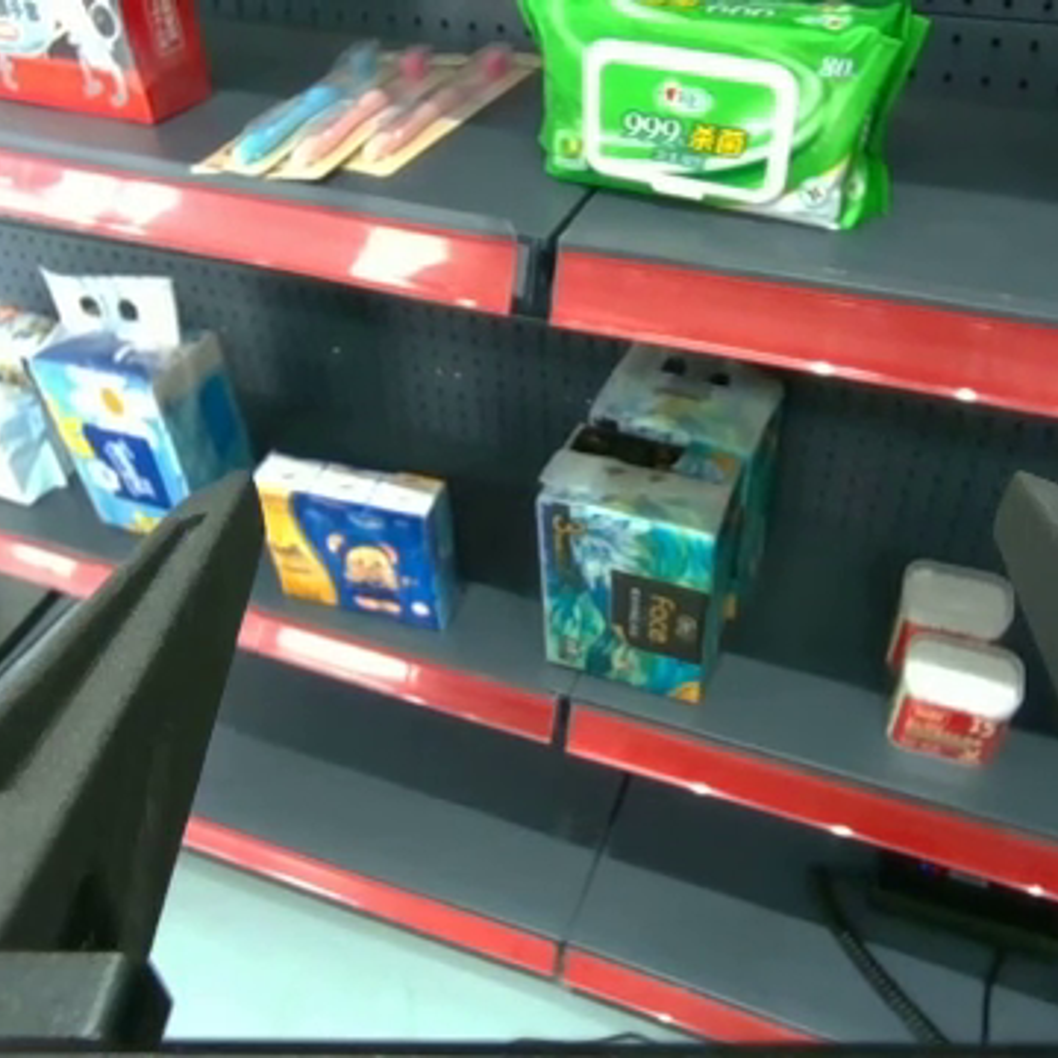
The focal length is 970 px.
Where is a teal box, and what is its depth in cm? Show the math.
Position in the image: (142, 407)
Edges: (70, 451), (227, 378)
Apparent size = √((227 - 70)² + (451 - 378)²) = 173 px
Actual size ≈ 15.4 cm
Distance = focal length × actual size / apparent size = 970 × 15.4 / 173 = 86.3 cm
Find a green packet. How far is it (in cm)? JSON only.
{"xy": [718, 101], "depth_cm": 49.2}
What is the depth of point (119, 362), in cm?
78.6
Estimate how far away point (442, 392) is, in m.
0.978
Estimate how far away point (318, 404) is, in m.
1.052
